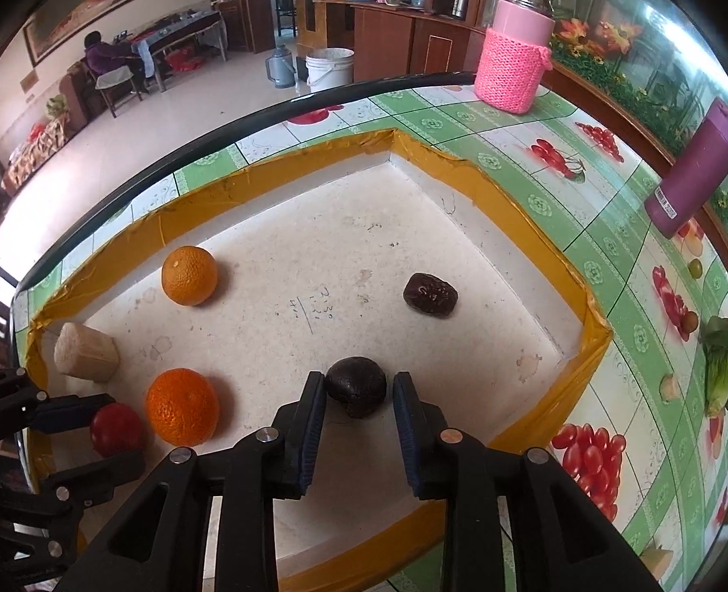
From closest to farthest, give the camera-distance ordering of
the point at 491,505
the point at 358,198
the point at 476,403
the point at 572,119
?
the point at 491,505 < the point at 476,403 < the point at 358,198 < the point at 572,119

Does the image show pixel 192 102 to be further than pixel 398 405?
Yes

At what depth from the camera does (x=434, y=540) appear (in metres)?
0.068

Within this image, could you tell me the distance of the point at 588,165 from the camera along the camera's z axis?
0.798 feet

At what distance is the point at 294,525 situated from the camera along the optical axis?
3.84 inches

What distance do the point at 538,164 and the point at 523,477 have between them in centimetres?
27.0

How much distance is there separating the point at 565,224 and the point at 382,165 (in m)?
0.152

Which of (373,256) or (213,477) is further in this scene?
(373,256)

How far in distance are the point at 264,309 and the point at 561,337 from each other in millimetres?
159

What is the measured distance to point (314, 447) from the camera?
0.276ft

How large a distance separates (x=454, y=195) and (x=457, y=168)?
19mm

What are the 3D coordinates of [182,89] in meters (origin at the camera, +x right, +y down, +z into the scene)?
(-1.805, -2.114, 1.951)

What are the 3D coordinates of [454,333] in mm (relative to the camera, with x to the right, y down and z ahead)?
(47, 19, 143)

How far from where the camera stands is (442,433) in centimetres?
7.7

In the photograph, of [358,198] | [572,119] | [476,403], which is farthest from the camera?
[572,119]

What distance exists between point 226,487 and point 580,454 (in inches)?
6.87

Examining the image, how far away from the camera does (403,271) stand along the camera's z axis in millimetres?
159

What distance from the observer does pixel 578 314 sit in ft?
0.375

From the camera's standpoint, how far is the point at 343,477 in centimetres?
11.0

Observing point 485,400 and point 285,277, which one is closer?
point 485,400

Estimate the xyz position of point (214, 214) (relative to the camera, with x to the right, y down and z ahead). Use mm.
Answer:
(-88, -49, 152)

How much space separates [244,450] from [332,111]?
277 millimetres

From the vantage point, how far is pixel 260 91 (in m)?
1.750
